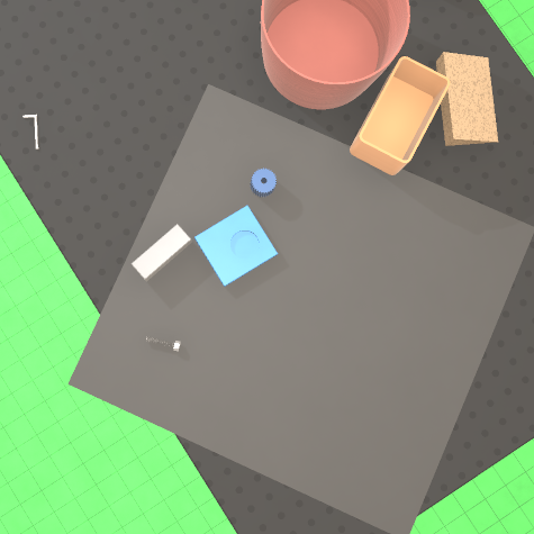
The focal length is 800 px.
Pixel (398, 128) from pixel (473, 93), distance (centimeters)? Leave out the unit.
8.9
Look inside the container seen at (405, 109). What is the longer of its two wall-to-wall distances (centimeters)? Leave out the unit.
9.7
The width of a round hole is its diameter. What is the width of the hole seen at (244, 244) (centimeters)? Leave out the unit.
3.1
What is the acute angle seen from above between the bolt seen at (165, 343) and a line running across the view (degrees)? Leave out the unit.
13
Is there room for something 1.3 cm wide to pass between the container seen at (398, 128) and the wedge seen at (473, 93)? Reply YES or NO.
NO.
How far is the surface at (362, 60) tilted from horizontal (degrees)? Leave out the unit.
0
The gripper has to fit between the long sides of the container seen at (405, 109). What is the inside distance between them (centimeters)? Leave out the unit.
5.3
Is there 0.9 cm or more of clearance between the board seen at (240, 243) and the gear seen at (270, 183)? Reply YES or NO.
YES.
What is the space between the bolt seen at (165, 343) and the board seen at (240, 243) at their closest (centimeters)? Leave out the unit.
7.5
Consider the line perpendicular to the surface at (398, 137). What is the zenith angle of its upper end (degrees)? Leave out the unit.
0
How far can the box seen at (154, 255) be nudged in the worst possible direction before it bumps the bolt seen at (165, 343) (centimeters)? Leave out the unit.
5.8
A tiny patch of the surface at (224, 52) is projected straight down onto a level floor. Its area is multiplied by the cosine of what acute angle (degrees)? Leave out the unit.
0
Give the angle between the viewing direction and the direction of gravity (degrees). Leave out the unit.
8
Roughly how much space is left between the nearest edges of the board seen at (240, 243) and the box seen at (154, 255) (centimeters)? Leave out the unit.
0.5
